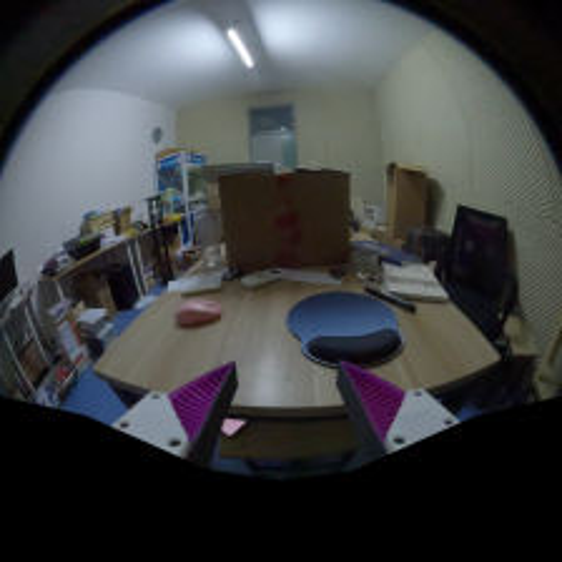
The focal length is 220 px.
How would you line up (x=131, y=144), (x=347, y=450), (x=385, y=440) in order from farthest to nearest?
(x=131, y=144) > (x=347, y=450) > (x=385, y=440)

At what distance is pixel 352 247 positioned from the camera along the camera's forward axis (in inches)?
32.50

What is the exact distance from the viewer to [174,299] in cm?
56.0

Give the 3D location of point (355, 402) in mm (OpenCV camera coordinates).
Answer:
(41, 68, 103)

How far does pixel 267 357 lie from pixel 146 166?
3.831 m

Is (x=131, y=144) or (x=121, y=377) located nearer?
(x=121, y=377)

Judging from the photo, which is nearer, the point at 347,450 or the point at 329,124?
the point at 347,450

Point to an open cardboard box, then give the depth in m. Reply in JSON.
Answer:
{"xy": [282, 219], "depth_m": 0.665}

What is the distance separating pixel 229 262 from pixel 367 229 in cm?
262.0

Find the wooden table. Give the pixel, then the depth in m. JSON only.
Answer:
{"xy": [252, 352], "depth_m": 0.356}

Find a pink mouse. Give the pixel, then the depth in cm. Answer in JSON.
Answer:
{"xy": [199, 314], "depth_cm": 44.3}

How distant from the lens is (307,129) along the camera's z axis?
3247 millimetres

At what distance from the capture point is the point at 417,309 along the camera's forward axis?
43.3 cm

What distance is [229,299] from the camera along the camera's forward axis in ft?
1.775

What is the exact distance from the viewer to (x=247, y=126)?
3319 millimetres

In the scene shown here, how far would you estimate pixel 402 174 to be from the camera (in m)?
1.784

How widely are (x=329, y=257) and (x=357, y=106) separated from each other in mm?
4072

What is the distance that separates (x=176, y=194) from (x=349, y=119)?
11.047 ft

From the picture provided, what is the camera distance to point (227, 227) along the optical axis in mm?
663

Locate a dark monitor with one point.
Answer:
(477, 262)

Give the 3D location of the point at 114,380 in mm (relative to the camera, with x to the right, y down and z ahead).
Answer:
(-302, 180, 273)
